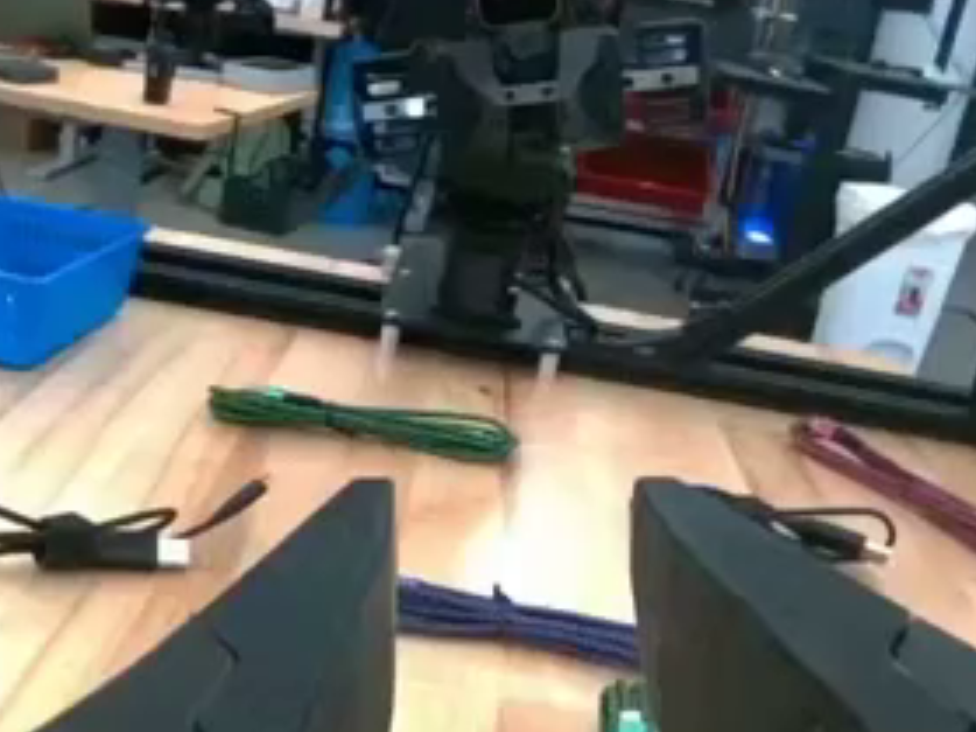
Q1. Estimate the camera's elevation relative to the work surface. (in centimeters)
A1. 25.5

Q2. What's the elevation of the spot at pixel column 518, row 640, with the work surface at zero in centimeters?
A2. 0.0

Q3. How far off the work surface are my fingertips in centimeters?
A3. 20.2

